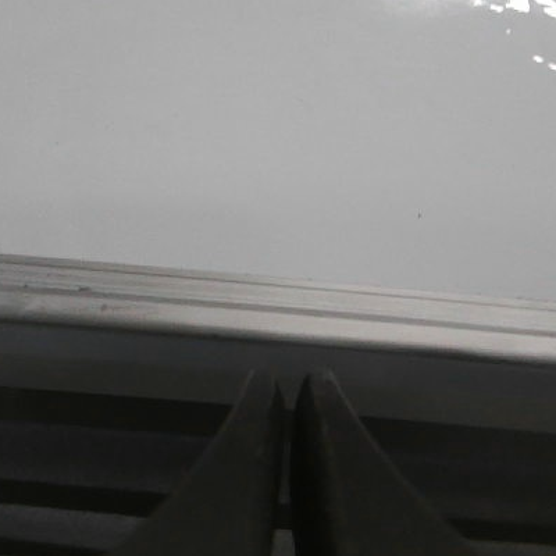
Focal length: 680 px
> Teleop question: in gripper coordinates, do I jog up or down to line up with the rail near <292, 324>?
down
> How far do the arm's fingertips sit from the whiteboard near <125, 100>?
roughly 133 millimeters
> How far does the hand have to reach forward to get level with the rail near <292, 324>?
roughly 74 millimeters
